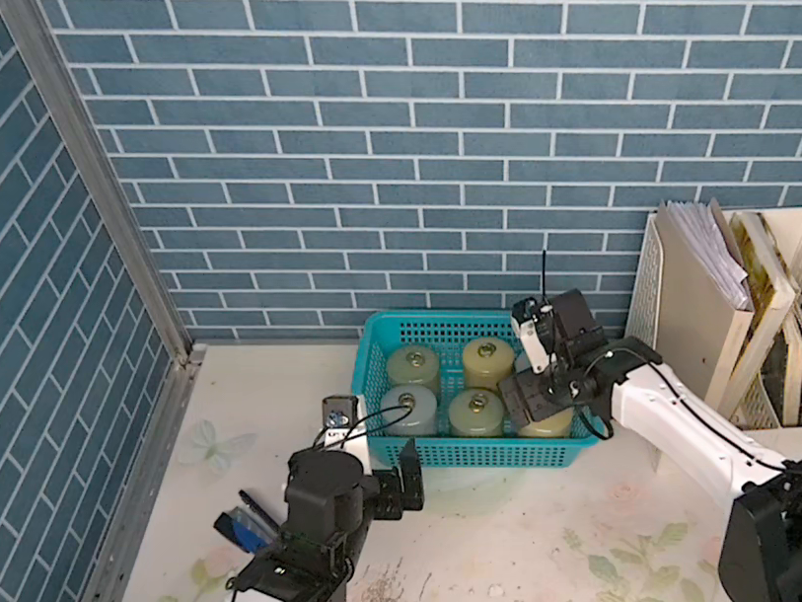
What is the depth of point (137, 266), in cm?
112.4
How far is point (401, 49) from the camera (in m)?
0.896
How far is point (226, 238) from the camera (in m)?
1.107
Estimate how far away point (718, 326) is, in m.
0.871
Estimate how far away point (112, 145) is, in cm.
99.1
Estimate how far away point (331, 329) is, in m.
1.251
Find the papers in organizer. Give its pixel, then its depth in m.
(701, 228), 0.963 m
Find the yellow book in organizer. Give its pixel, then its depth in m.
(762, 292), 0.944 m
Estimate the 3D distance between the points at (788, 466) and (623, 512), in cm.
43.8
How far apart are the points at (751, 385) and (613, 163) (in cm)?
37.3
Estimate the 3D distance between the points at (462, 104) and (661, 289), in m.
0.363
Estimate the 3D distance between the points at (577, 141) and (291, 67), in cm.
38.1
